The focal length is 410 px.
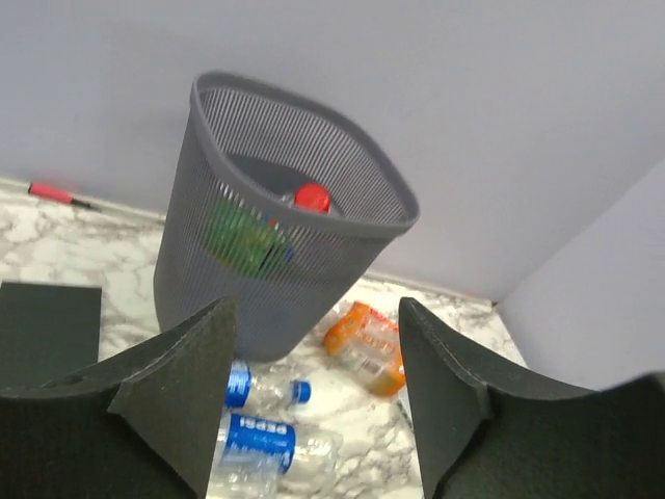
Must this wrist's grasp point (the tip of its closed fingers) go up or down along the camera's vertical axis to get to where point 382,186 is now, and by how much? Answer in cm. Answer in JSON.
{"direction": "up", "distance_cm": 10.7}

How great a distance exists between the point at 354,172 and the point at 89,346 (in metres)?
0.39

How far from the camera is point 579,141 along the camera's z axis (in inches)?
29.19

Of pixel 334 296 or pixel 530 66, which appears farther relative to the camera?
pixel 530 66

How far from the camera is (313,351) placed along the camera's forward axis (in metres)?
0.64

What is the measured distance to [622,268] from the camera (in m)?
0.82

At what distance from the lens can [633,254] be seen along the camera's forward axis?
807mm

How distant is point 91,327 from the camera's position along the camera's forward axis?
0.47m

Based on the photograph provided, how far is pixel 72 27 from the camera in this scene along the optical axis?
1.572 feet

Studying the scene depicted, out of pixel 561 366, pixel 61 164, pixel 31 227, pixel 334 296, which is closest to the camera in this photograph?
pixel 334 296

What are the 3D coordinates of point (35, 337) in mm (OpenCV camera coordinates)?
(-321, 88, 431)

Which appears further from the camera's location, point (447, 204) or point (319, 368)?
point (447, 204)

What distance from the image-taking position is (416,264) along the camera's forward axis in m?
0.90

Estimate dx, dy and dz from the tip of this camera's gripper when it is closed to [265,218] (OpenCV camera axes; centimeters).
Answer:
(-5.5, -5.0, 20.6)

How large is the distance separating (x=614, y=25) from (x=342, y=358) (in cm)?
64.4

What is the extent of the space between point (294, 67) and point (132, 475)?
57.1 cm

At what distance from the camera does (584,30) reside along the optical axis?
59.7 centimetres

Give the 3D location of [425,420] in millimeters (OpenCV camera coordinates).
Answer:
(23, 43, 106)

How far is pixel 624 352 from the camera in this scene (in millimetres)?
781

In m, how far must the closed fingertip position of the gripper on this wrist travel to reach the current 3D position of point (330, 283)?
0.32

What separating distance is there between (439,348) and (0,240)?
0.62 meters

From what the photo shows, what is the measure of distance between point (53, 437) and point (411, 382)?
0.311ft

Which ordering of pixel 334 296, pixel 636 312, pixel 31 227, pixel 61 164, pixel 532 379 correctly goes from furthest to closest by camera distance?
pixel 636 312 > pixel 61 164 > pixel 31 227 > pixel 334 296 > pixel 532 379

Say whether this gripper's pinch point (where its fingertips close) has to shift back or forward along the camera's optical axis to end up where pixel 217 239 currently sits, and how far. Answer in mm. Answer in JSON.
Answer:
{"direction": "forward", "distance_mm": 244}

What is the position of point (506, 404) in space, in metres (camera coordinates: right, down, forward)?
(0.024, 0.021, 0.057)

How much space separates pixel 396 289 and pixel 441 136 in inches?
13.11

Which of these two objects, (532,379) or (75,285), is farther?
(75,285)
